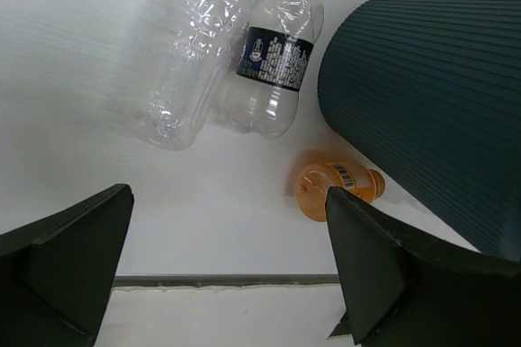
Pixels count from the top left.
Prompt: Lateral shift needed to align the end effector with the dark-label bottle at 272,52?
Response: right: 1.2 inches

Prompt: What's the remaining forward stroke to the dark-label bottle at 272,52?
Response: about 6.1 inches

